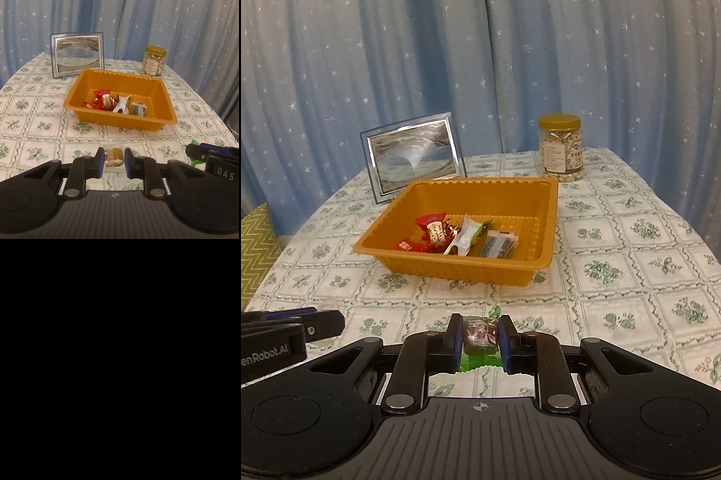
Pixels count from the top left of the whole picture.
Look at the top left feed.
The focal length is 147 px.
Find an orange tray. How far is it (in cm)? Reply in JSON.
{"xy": [118, 121], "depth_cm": 34.8}
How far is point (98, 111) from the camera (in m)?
0.32
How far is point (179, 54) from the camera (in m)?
0.89
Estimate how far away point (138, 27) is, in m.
0.75
